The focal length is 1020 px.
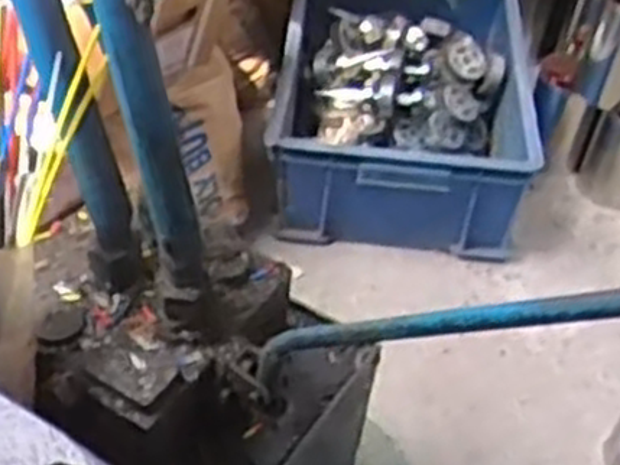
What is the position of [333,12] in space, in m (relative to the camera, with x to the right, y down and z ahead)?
(0.029, -0.275, 1.285)

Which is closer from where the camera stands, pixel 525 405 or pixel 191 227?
pixel 191 227

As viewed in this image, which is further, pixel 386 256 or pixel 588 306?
pixel 386 256

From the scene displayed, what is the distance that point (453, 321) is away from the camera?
1.571 feet

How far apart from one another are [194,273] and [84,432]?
0.376ft

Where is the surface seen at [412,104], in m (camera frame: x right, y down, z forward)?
(0.122, -0.153, 1.229)

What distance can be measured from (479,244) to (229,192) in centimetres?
29.3

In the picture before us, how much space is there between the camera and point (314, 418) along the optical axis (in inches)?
28.03

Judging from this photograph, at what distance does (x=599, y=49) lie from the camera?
1205 mm

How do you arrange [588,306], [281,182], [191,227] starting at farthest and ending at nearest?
[281,182]
[191,227]
[588,306]

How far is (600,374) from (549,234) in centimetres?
20.8

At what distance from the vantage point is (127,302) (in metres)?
0.642

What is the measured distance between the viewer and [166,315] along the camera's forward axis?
62.4 centimetres

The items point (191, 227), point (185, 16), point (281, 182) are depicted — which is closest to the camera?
point (191, 227)

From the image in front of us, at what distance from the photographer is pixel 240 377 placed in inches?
25.00

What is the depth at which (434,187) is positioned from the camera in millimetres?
1091

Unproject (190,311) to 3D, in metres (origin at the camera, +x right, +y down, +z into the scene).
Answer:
(-0.073, 0.048, 0.618)

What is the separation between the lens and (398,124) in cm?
123.7

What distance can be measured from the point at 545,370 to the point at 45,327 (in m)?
0.630

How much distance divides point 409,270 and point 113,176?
62.3 centimetres

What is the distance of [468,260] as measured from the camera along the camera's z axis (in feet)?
3.873

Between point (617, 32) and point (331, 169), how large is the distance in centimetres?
36.7
